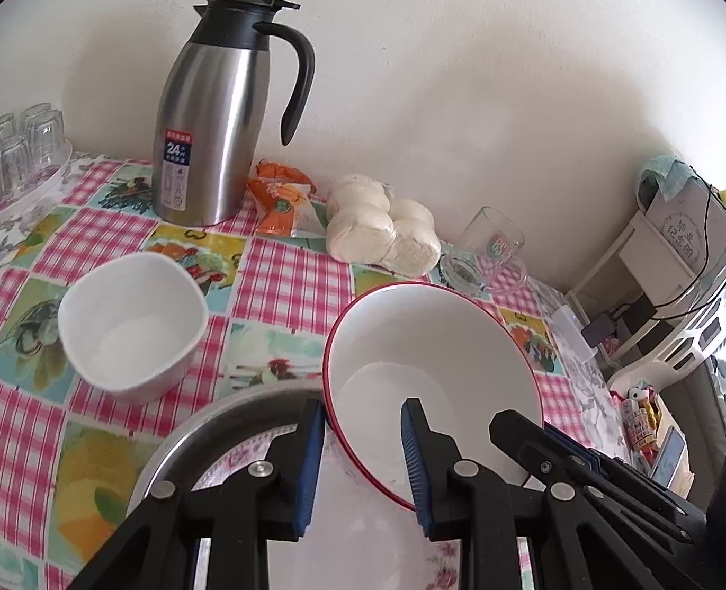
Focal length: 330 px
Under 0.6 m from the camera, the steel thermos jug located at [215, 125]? yes
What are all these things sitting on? A table with a checked, fruit-patterned tablecloth
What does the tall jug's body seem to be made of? It seems to be made of brushed stainless steel.
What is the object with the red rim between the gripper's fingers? A white bowl
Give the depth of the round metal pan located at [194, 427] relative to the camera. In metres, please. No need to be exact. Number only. 0.15
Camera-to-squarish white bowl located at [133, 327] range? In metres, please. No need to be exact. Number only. 0.23
